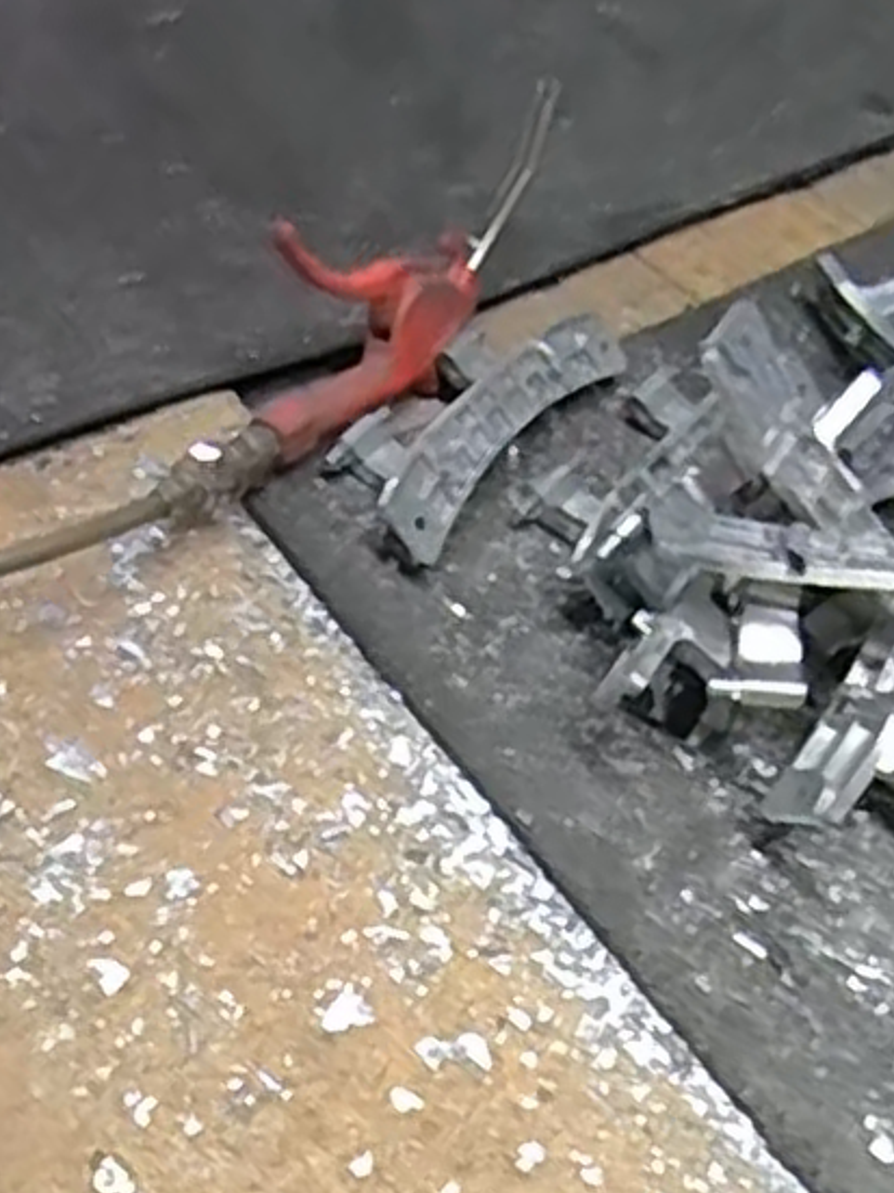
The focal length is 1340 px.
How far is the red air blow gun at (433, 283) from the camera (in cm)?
54.8
